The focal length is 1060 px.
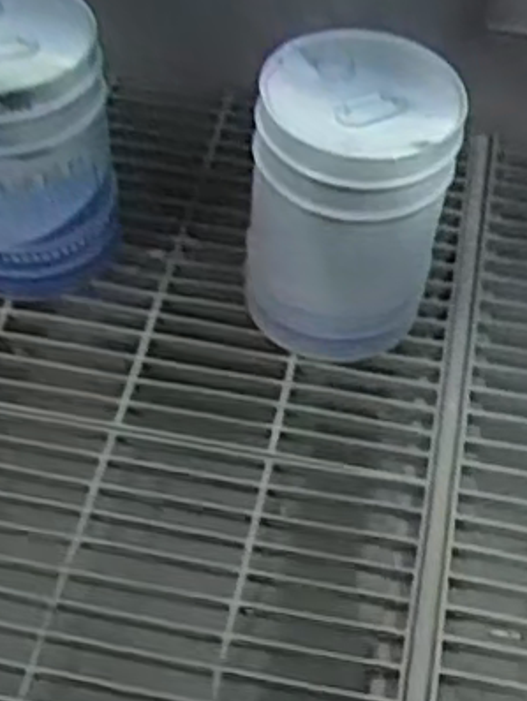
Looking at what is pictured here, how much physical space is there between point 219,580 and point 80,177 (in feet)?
1.933

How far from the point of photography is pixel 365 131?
1.330 meters

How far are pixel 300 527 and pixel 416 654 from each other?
0.753 ft

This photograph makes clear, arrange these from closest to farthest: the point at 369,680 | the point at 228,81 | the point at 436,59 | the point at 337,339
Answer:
the point at 369,680, the point at 436,59, the point at 337,339, the point at 228,81

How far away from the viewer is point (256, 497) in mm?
1414

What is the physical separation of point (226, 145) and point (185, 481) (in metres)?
0.654

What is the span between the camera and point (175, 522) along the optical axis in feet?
4.536

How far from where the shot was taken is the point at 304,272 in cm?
142.6

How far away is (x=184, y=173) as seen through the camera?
1.804 metres

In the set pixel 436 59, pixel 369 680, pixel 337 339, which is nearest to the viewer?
pixel 369 680

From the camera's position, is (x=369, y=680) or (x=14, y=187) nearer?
(x=369, y=680)

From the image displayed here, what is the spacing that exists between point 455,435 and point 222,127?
69.1 centimetres

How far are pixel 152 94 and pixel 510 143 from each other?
621 mm

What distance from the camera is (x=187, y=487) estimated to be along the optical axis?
4.666 feet

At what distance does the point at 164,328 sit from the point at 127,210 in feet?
0.910

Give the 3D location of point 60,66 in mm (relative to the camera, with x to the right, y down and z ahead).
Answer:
(-266, -373, 1414)

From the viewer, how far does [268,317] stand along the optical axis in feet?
5.073

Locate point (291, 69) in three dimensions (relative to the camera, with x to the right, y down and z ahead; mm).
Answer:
(37, -365, 1406)

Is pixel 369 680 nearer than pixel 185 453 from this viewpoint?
Yes

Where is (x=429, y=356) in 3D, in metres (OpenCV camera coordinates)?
(0.245, 0.010, 1.569)

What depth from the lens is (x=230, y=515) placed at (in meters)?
1.396

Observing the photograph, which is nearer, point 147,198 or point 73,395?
point 73,395

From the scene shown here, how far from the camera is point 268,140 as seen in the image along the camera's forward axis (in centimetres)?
135.1
